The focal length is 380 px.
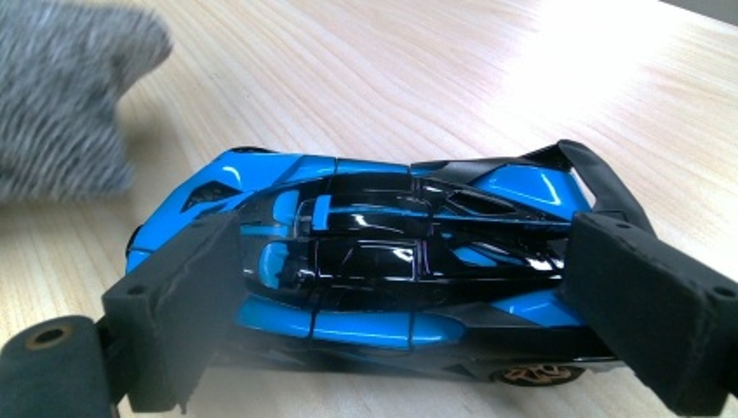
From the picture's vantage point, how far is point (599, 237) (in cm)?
7.4

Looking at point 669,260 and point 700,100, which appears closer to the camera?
point 669,260

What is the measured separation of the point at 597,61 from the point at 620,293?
19.6cm

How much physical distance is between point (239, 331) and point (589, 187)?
4.09 inches

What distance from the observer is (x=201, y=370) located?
71 millimetres

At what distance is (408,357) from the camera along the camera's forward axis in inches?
3.69

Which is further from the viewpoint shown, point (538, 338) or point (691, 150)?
point (691, 150)

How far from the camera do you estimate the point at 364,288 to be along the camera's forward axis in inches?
3.72

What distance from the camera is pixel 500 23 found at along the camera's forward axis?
24.4cm

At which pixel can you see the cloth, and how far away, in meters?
[70, 105], 0.121 meters

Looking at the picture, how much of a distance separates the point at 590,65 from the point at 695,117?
58mm

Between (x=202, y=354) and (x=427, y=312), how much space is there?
0.050m

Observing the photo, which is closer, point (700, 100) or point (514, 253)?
point (514, 253)

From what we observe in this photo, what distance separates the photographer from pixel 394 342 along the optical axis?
9.1cm

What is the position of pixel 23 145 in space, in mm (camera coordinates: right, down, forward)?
(-109, -20, 118)

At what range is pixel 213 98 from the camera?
19.1 cm

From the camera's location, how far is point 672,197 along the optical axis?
15.0 centimetres

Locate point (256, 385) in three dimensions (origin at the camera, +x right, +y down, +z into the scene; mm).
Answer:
(-31, 50, 106)
